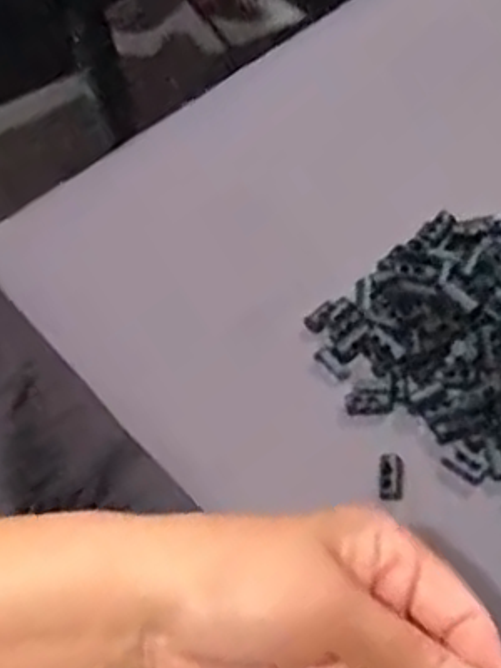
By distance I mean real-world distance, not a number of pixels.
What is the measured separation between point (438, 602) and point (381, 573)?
0.068ft

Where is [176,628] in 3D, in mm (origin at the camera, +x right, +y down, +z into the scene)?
(-23, 93, 325)

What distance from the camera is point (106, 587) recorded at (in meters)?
0.331

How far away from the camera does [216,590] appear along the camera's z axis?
32.2 centimetres

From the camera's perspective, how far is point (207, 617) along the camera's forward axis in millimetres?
321

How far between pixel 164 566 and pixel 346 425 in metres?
0.150

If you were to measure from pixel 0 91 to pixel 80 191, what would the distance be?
0.437 meters

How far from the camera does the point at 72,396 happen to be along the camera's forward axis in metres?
0.632

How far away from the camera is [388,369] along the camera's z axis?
0.467 metres

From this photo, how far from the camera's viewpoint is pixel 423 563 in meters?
0.341

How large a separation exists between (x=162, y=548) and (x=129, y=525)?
0.57 inches

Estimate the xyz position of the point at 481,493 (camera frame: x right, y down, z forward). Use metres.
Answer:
(0.098, 0.068, 0.441)

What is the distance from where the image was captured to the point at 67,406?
634 millimetres

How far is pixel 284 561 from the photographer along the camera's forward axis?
1.064 ft

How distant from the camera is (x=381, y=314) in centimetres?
47.8

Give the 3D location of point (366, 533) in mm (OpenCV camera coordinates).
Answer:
(38, 66, 344)
